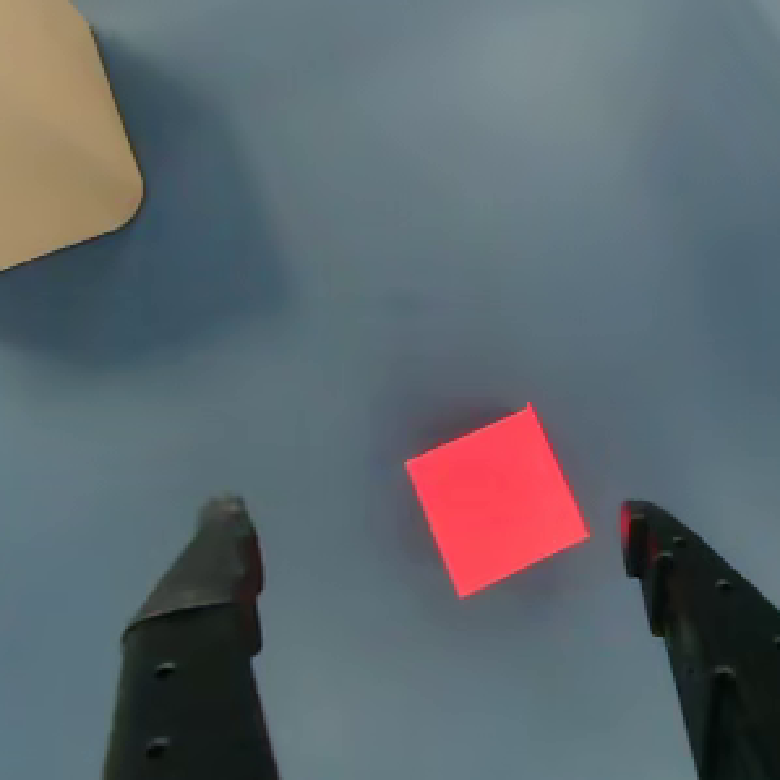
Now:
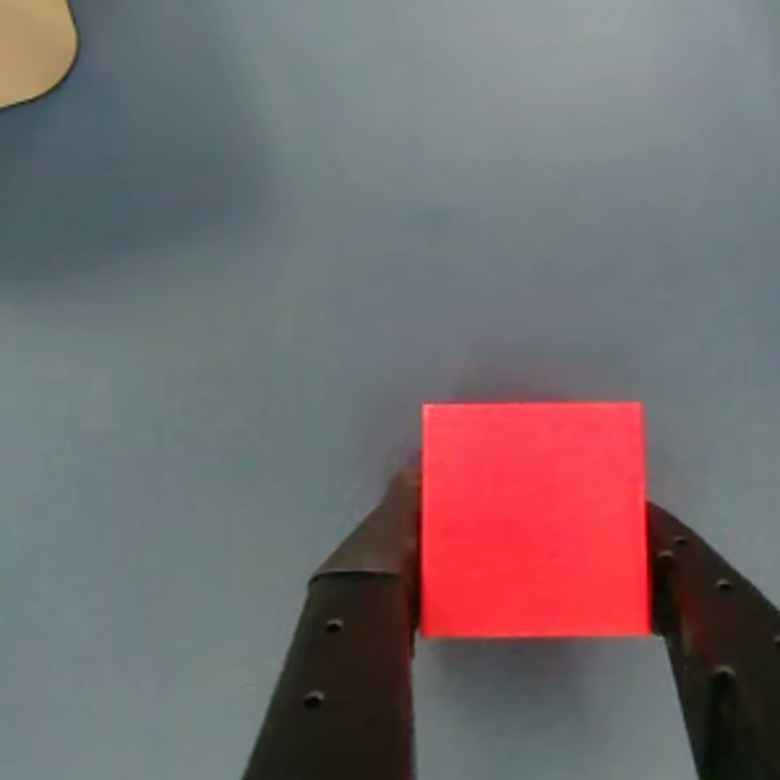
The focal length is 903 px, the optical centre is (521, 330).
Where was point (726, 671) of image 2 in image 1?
on the gripper
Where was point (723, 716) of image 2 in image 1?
on the gripper
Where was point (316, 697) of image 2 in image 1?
on the gripper
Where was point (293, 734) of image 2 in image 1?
on the gripper
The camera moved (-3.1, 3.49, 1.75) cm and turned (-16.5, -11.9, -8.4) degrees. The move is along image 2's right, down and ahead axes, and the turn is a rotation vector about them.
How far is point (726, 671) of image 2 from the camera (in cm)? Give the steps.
Same point in image 1: it moves with the camera, so can't triangulate
Estimated depth ≈ 9.7 cm
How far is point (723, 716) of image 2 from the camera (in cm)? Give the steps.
Same point in image 1: it moves with the camera, so can't triangulate
Estimated depth ≈ 9.8 cm
